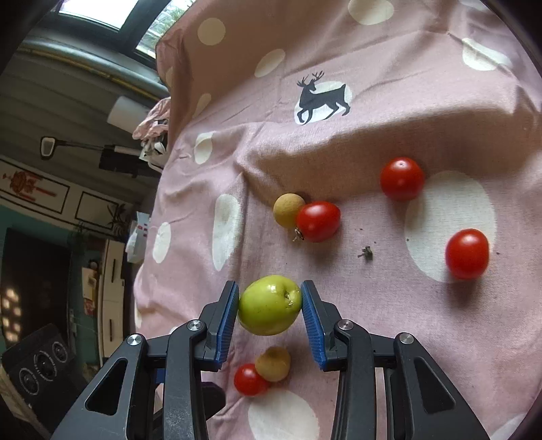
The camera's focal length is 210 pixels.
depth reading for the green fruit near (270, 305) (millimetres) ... 106
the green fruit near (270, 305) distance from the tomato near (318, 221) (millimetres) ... 63
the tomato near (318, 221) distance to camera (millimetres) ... 134
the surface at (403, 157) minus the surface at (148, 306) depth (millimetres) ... -193
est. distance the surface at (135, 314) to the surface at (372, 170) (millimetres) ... 489
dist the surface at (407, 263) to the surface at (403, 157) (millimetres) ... 66
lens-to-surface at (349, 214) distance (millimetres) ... 141
